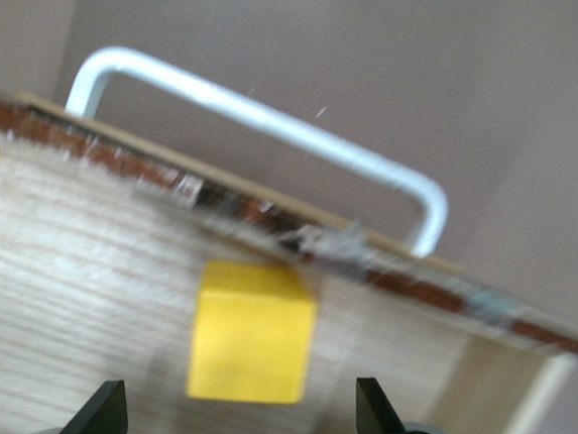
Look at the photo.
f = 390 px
Query: Does nudging the yellow block at pixel x=255, y=312 on its right side, as the camera sees it, move it farther or closer, relative to the handle?
Result: closer
Query: Which way, left or right in the camera view, would the handle need to slide to close the horizontal gap with the yellow block at pixel x=255, y=312?
Result: right
